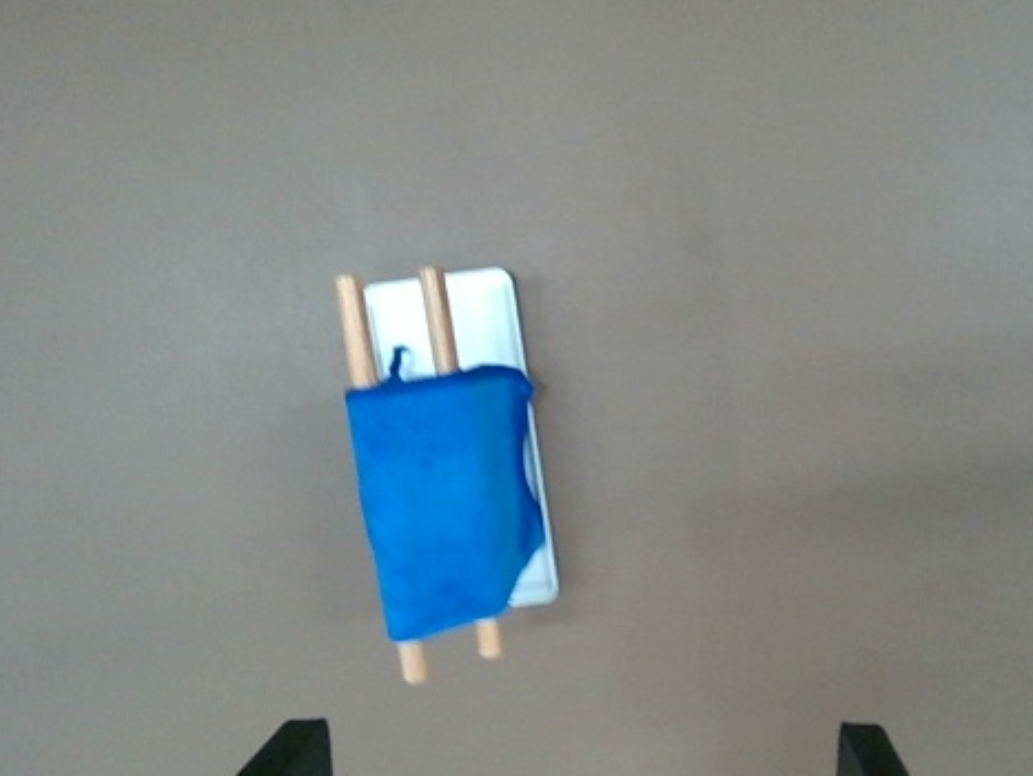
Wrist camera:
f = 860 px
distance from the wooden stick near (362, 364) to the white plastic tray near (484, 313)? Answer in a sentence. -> The vector from the wooden stick near (362, 364) to the white plastic tray near (484, 313) has a length of 13.8 cm.
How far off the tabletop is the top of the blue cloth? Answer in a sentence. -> The top of the blue cloth is 13.1 cm above the tabletop.
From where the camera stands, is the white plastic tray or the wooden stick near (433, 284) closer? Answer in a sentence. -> Checking the white plastic tray against the wooden stick near (433, 284), the one with less depth is the wooden stick.
